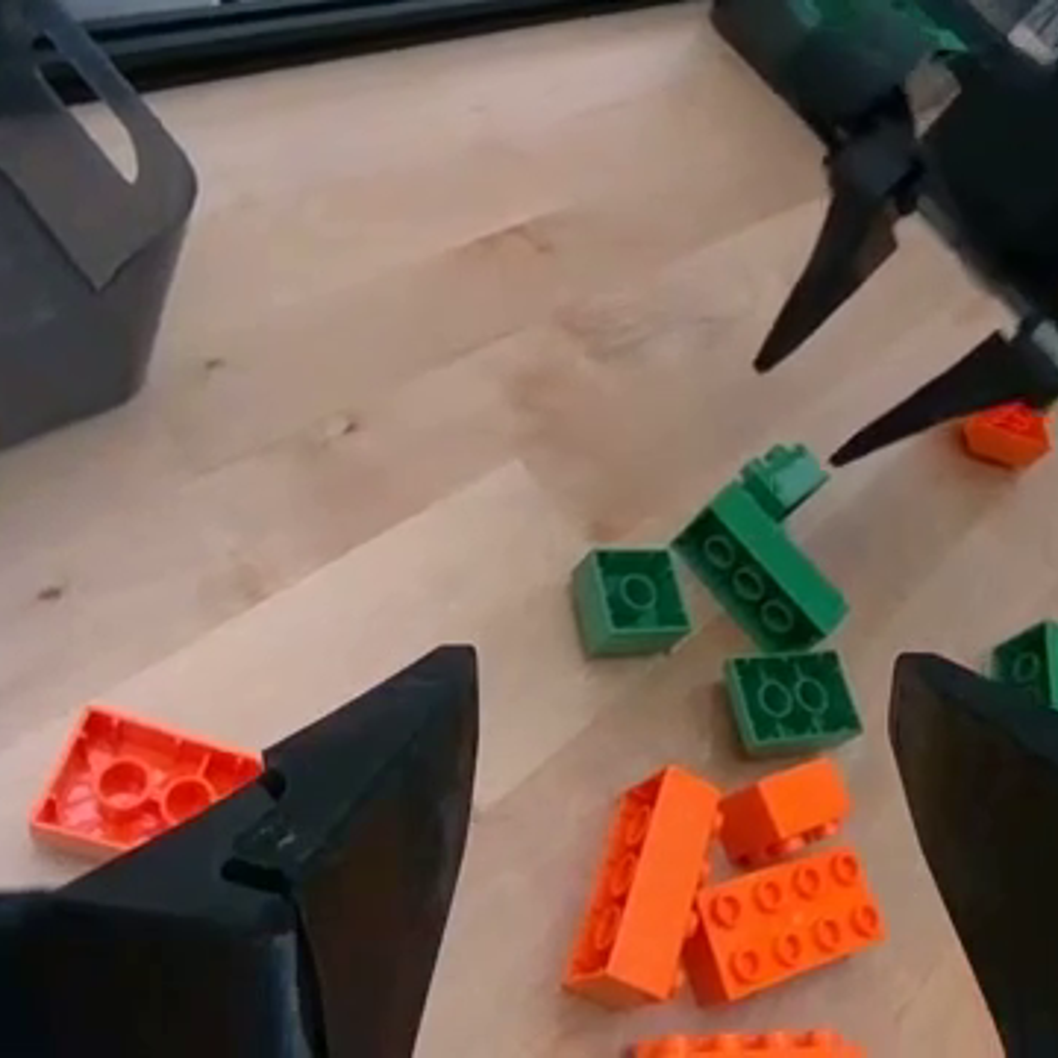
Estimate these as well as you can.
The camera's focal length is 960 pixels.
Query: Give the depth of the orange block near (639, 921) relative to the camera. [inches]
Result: 10.4 inches.
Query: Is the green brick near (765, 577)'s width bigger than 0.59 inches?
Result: Yes.
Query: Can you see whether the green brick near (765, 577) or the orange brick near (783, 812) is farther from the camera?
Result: The green brick.
